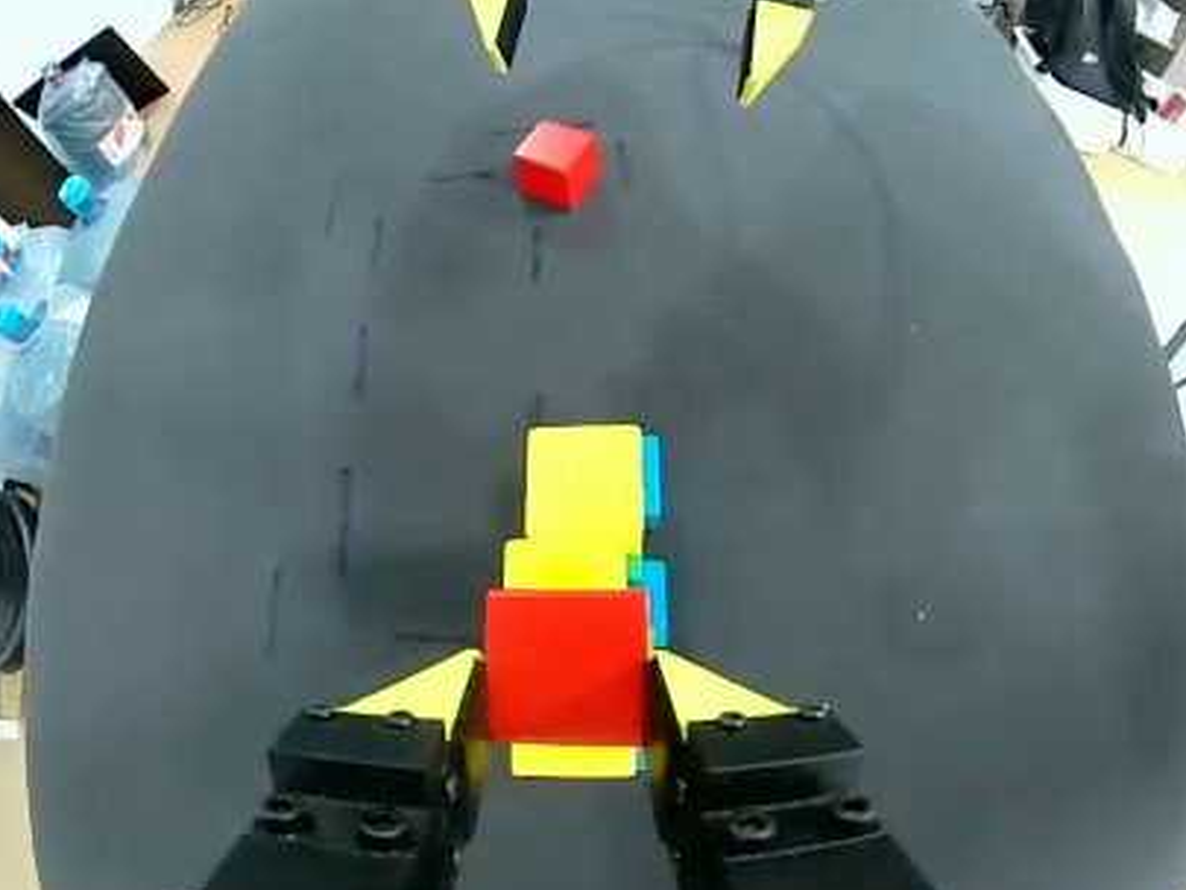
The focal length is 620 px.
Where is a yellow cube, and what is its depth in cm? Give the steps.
Location: (584, 499)
Opposite edges: (584, 425), (584, 543)
Span in the image = 543 - 425 = 118 px
Actual span ≈ 3.1 cm
Depth = focal length * actual span / span in the image = 620 * 3.1 / 118 = 16.3 cm
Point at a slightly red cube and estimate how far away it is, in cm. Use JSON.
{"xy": [557, 156], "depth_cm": 27.5}
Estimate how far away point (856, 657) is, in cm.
21.5
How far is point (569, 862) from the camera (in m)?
0.196
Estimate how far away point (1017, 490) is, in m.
0.230
